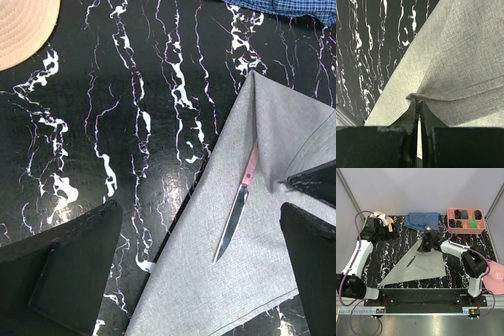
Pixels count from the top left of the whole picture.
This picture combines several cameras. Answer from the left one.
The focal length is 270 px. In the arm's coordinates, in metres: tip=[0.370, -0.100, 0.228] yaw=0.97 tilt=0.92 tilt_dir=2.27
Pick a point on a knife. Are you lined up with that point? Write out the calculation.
Knife: pixel (236, 214)
Where the gripper would land if it went straight down: (148, 185)
Offset right in the picture ≈ 0.125 m
Offset up in the picture ≈ -0.041 m
Picture right, in the arm's axes = (cos(yaw), sin(yaw)) = (cos(0.97), sin(0.97)) = (0.565, 0.825)
Picture up, in the arm's axes = (-sin(yaw), cos(yaw)) = (-0.825, 0.565)
Move = offset right × picture right + offset up × picture up = 0.125 × (0.565, 0.825) + (-0.041) × (-0.825, 0.565) = (0.104, 0.080) m
New position = tip + move = (0.370, -0.100) + (0.104, 0.080) = (0.474, -0.020) m
Length of the move = √(0.104² + 0.080²) = 0.131 m
Lined up (within 0.02 m)? 0.131 ≥ 0.02, so no
